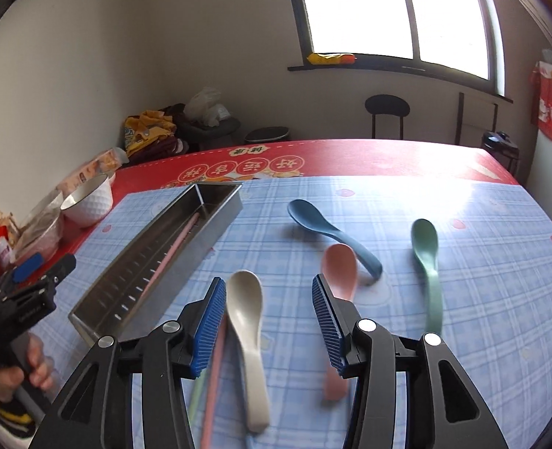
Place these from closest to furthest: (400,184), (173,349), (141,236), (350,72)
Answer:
(173,349) → (141,236) → (400,184) → (350,72)

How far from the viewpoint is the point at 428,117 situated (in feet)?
3.300

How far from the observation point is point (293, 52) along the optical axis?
94.5cm

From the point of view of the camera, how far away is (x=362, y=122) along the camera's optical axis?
1120mm

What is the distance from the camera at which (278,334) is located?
0.603 ft

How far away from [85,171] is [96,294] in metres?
0.638

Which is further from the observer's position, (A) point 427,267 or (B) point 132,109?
(B) point 132,109

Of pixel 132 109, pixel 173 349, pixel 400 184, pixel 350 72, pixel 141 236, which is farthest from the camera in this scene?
pixel 350 72

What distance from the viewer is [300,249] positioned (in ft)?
0.862

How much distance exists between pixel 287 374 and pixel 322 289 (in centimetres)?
10.4

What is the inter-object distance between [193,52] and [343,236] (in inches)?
53.27

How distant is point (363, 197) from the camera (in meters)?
0.327

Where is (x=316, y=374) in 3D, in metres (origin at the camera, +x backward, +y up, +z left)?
(-0.150, -0.118, -0.033)

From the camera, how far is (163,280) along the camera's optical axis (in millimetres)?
204

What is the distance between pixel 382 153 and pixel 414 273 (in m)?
0.328

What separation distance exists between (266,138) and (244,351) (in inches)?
41.51

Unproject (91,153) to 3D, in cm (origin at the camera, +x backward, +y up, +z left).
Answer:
(-69.0, 30.9, 77.3)

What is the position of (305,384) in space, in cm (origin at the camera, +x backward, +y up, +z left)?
(-14.4, -12.4, -2.4)

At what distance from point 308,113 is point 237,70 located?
1.549 ft

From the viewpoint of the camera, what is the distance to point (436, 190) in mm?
316

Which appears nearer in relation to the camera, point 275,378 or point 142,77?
point 275,378

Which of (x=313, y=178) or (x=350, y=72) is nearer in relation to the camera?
(x=313, y=178)

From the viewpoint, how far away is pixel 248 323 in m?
0.185
